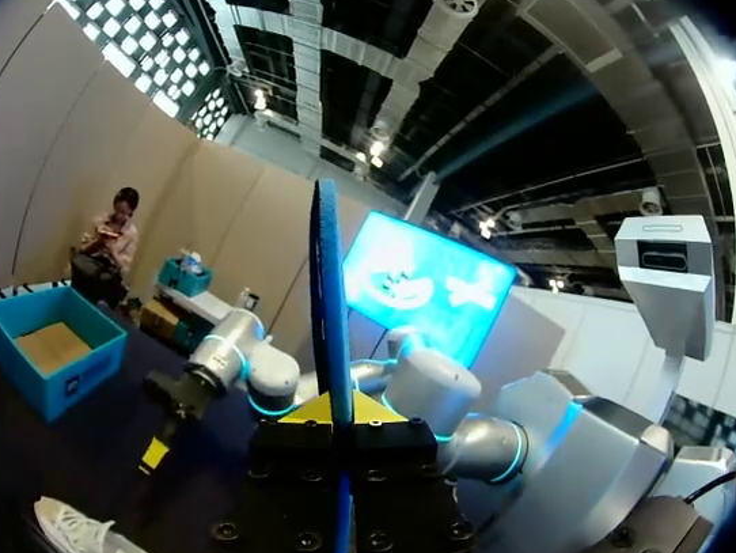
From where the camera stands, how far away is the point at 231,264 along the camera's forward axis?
223.0cm

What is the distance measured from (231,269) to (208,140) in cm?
134.8

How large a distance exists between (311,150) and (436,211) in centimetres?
397.3

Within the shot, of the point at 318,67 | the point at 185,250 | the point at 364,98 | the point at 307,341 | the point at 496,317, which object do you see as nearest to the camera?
the point at 496,317

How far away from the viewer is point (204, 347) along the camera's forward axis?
1.490 feet

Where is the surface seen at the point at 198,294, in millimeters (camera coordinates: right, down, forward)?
(-1230, 127, 1837)

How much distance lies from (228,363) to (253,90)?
26.100 feet

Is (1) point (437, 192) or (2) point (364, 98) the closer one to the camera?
(2) point (364, 98)

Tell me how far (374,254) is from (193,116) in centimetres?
657.7

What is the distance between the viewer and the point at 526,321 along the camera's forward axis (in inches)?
86.71

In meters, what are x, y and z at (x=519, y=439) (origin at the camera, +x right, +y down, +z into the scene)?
(0.273, 0.283, 0.396)

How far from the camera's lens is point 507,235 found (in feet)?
24.77

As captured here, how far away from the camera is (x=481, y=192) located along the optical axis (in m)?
6.43

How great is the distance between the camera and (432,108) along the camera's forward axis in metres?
4.78

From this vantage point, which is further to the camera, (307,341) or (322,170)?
(322,170)

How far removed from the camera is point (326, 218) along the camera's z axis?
10.2 cm

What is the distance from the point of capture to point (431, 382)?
34.1cm

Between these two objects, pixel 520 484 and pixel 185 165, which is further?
pixel 185 165

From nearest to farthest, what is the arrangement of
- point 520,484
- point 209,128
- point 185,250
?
point 520,484
point 185,250
point 209,128

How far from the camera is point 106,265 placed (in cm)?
132.0

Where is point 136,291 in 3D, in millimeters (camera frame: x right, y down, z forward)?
(-2275, 140, 2158)

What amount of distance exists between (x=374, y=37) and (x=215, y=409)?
478.4 centimetres

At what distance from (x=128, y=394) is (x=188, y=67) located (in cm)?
665.1
